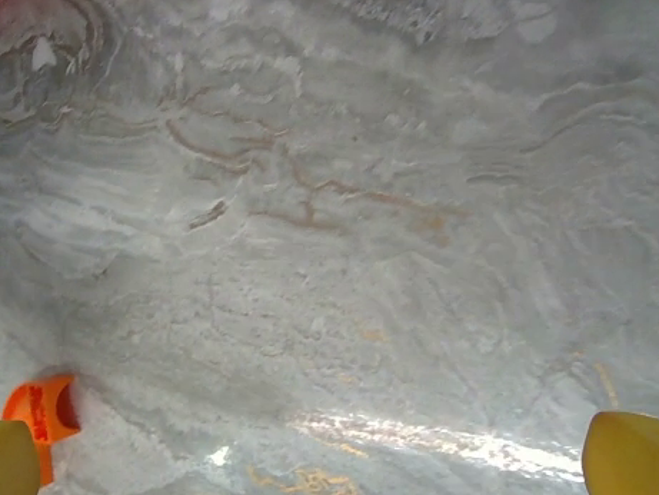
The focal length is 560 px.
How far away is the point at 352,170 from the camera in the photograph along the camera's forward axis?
0.687 ft

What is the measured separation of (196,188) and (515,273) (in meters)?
0.141

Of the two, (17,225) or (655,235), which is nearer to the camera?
(655,235)

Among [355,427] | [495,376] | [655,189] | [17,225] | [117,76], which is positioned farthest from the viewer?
[17,225]

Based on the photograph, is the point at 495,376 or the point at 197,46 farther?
the point at 197,46

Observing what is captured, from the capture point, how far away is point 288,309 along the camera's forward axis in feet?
0.750

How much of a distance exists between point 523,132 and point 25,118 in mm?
273

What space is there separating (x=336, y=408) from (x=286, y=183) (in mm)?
91

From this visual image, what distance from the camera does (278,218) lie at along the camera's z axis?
22.8 centimetres

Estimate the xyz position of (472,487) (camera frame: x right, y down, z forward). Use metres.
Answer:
(0.049, 0.082, 0.196)

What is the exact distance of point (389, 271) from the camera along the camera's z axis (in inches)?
8.08

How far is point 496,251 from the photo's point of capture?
186 mm

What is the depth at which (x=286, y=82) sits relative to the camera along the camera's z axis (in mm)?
221

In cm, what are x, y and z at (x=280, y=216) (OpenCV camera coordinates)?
(-2.0, -1.3, 22.7)

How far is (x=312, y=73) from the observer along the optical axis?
0.704ft

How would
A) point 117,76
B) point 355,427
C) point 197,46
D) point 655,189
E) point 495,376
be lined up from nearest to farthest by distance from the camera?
1. point 655,189
2. point 495,376
3. point 355,427
4. point 197,46
5. point 117,76

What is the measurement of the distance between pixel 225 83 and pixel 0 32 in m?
0.179

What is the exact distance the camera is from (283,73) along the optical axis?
221 millimetres

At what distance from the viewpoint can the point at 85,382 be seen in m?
0.298

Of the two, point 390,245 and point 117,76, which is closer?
point 390,245

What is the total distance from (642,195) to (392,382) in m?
0.103

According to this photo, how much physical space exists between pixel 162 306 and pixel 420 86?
0.157 metres

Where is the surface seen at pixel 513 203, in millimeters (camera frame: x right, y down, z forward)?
(59, -14, 182)
